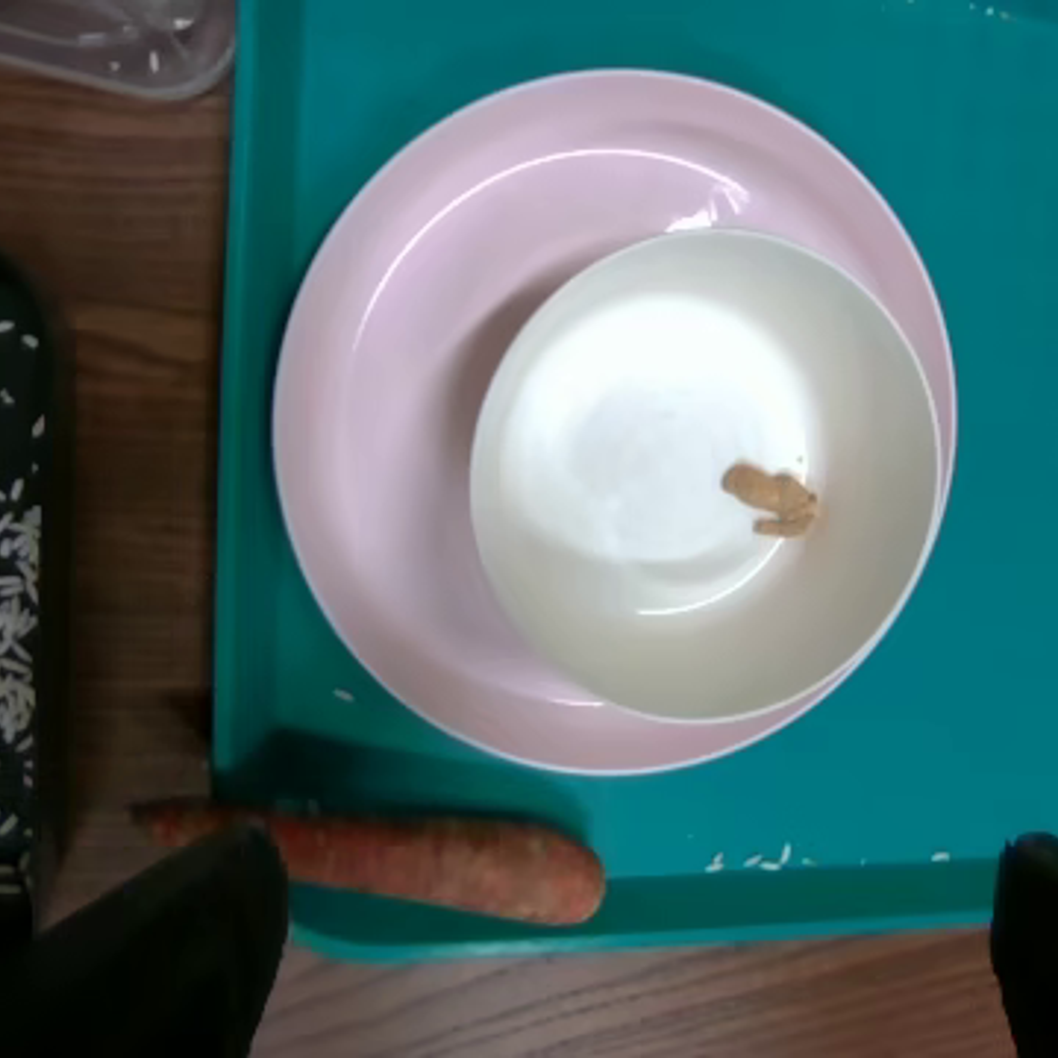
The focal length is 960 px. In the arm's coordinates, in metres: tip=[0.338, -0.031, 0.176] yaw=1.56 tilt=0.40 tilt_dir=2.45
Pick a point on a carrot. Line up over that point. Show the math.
Carrot: pixel (501, 868)
Spot straight below the gripper: (481, 576)
Error right in the image: about 0.004 m
Error up in the image: about -0.081 m
Image right, in the arm's axes = (cos(yaw), sin(yaw)) = (cos(1.56), sin(1.56)) = (0.011, 1.000)
Image up, in the arm's axes = (-sin(yaw), cos(yaw)) = (-1.000, 0.011)
Move = error right * image right + error up * image up = 0.004 * (0.011, 1.000) + (-0.081) * (-1.000, 0.011) = (0.081, 0.003) m
Target = tip + move = (0.338, -0.031) + (0.081, 0.003) = (0.419, -0.028) m
Length of the move = sqrt(0.081^2 + 0.003^2) = 0.081 m
Already lined up (within 0.02 m)? 0.081 >= 0.02, so no
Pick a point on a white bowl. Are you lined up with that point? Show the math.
White bowl: pixel (709, 357)
Spot straight below the gripper: (481, 576)
Error right in the image: about 0.065 m
Error up in the image: about 0.058 m
Image right, in the arm's axes = (cos(yaw), sin(yaw)) = (cos(1.56), sin(1.56)) = (0.011, 1.000)
Image up, in the arm's axes = (-sin(yaw), cos(yaw)) = (-1.000, 0.011)
Move = error right * image right + error up * image up = 0.065 * (0.011, 1.000) + 0.058 * (-1.000, 0.011) = (-0.057, 0.066) m
Target = tip + move = (0.338, -0.031) + (-0.057, 0.066) = (0.281, 0.035) m
Length of the move = sqrt((-0.057)^2 + 0.066^2) = 0.087 m
Lined up (within 0.02 m)? 0.087 >= 0.02, so no
